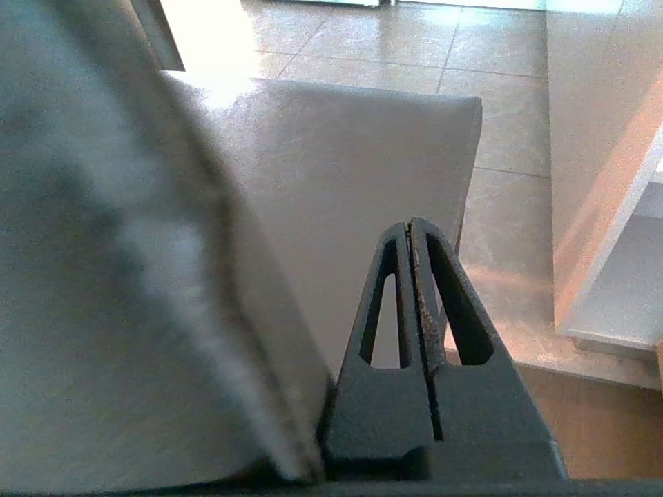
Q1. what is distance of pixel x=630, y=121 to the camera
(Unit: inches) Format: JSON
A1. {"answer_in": 21.7}

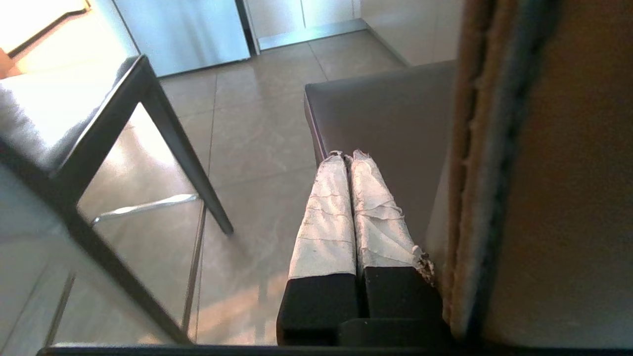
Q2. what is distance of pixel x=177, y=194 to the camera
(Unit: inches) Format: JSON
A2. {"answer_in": 46.7}

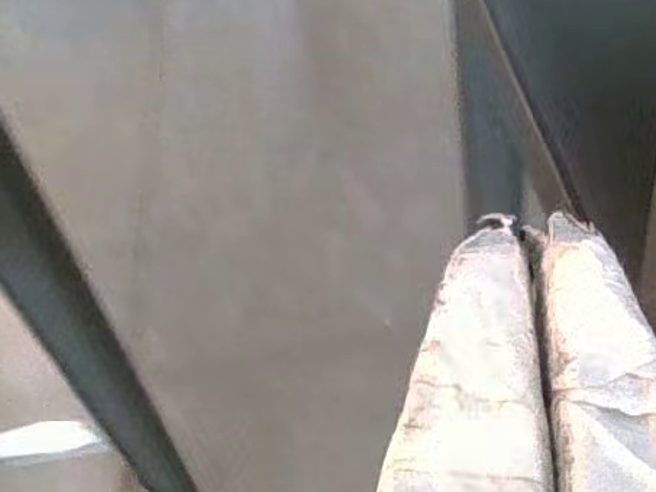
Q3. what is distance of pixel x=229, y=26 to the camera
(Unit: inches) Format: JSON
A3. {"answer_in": 65.1}

